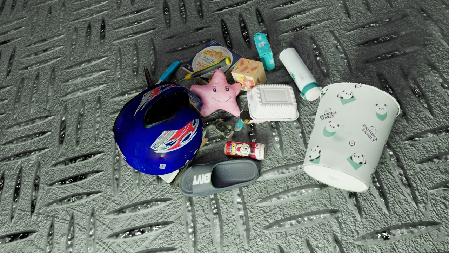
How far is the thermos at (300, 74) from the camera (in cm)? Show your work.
Opposite edges: (283, 50), (316, 99)
Real size parallel to the image plane ≈ 21.6 cm
Size in pixels = √((316 - 283)² + (99 - 50)²) = 59 px
Focal length ≈ 320 px
Distance = focal length × real size / size in pixels = 320 × 21.6 / 59 = 117.2 cm
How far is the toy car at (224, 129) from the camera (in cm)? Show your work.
Opposite edges: (214, 121), (232, 136)
Real size parallel to the image plane ≈ 8.4 cm
Size in pixels = √((232 - 214)² + (136 - 121)²) = 23 px
Distance = focal length × real size / size in pixels = 320 × 8.4 / 23 = 116.9 cm
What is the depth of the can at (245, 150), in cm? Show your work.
Opposite edges: (224, 148), (265, 152)
Real size parallel to the image plane ≈ 13.7 cm
Size in pixels = √((265 - 224)² + (152 - 148)²) = 41 px
Distance = focal length × real size / size in pixels = 320 × 13.7 / 41 = 106.9 cm
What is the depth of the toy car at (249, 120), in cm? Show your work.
Opposite edges: (243, 110), (267, 122)
Real size parallel to the image plane ≈ 9.5 cm
Size in pixels = √((267 - 243)² + (122 - 110)²) = 27 px
Distance = focal length × real size / size in pixels = 320 × 9.5 / 27 = 112.6 cm
